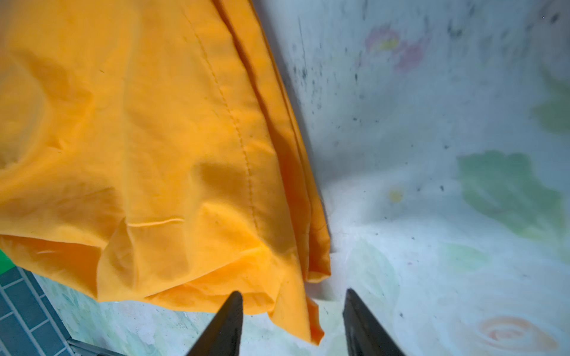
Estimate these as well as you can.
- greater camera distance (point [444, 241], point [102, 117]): point [102, 117]
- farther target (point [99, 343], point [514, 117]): point [99, 343]
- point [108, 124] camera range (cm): 17.5
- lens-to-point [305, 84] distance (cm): 11.4
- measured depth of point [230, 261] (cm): 13.5
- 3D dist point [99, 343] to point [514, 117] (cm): 72.4
